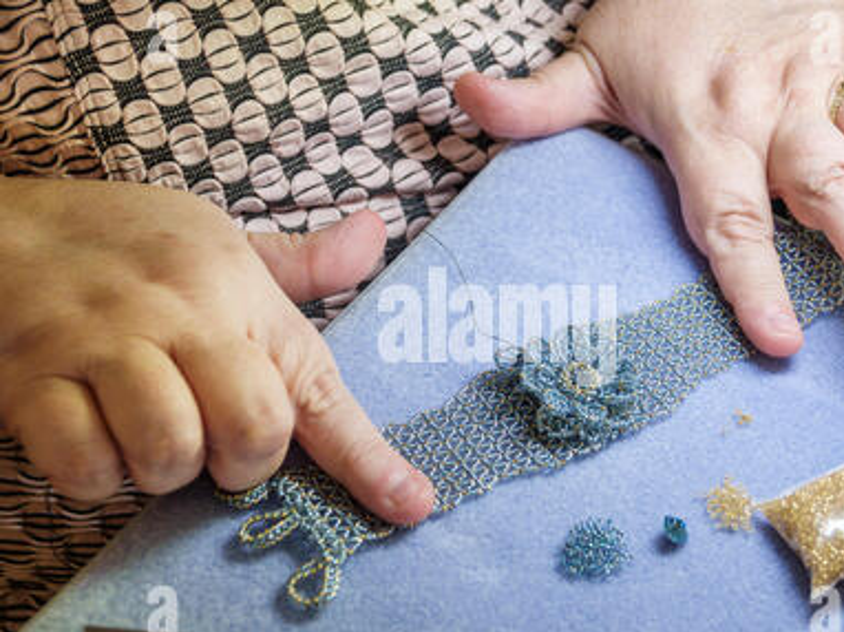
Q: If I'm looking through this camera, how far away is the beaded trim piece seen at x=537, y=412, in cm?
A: The beaded trim piece seen at x=537, y=412 is at a depth of 32.2 centimeters.
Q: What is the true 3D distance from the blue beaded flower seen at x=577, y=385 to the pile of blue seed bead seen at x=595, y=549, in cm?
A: A string stretched from the blue beaded flower seen at x=577, y=385 to the pile of blue seed bead seen at x=595, y=549 would measure 4.1 centimeters.
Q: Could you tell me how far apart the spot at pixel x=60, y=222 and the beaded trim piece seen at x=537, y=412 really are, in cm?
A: The beaded trim piece seen at x=537, y=412 lies at a distance from the spot at pixel x=60, y=222 of about 11.9 centimeters.
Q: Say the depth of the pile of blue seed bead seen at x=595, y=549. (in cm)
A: Measured from the camera, the pile of blue seed bead seen at x=595, y=549 is 30.4 centimeters away.
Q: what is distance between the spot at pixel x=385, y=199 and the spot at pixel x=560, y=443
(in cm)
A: Measured point to point, the spot at pixel x=385, y=199 and the spot at pixel x=560, y=443 are 9.2 centimeters apart.
